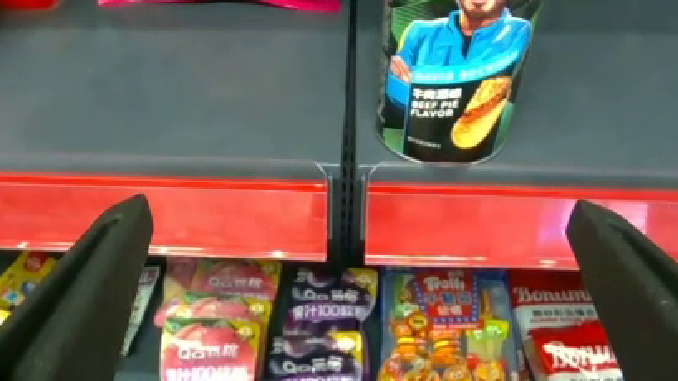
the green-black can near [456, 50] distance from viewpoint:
9in
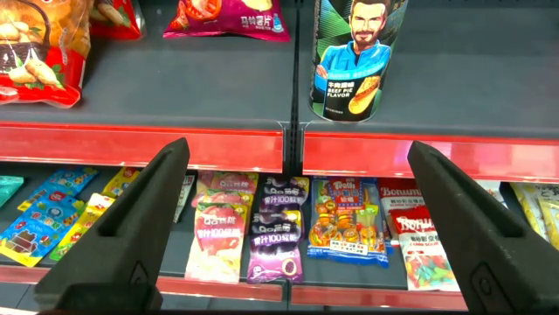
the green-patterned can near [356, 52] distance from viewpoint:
8in
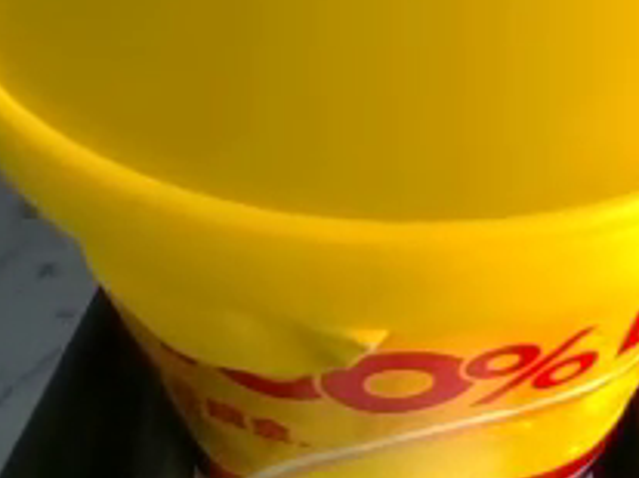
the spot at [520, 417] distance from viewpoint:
3in
